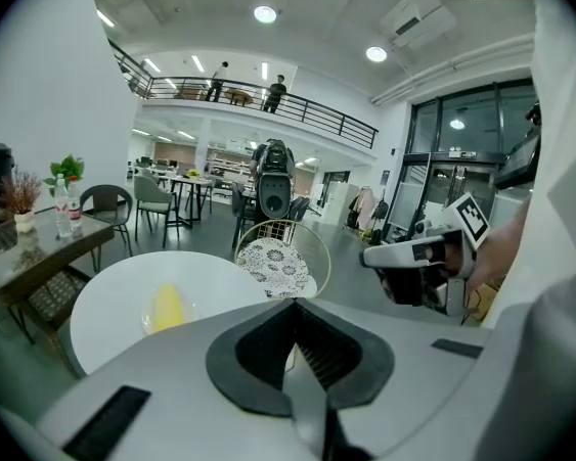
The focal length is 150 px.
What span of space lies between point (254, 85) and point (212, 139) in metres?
2.15

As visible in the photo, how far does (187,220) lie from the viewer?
7.653 feet

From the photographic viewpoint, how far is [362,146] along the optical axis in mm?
4396

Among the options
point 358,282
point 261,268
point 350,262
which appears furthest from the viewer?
point 350,262

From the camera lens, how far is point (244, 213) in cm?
200.5

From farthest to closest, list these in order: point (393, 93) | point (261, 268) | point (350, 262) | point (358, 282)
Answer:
point (393, 93), point (350, 262), point (358, 282), point (261, 268)

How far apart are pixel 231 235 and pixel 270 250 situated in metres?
1.69

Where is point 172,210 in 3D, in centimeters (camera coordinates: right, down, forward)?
(-140.8, -23.8, 162.8)

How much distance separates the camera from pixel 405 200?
3.83m

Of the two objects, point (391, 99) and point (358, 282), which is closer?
point (358, 282)

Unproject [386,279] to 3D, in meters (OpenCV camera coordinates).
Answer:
(0.140, 0.072, 0.194)

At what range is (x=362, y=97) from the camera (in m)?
4.03

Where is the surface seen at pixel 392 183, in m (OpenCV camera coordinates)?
(3.182, -1.423, 4.036)

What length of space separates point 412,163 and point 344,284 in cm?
421.9

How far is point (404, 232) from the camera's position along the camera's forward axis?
12.768 ft

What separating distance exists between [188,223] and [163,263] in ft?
7.33

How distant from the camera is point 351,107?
4.14 m

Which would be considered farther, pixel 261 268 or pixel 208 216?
pixel 208 216

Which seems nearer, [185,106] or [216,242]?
[216,242]

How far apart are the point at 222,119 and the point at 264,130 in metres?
1.22

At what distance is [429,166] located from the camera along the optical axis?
2.90 meters

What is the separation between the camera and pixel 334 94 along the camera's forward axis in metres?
3.94

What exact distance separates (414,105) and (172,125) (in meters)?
8.25
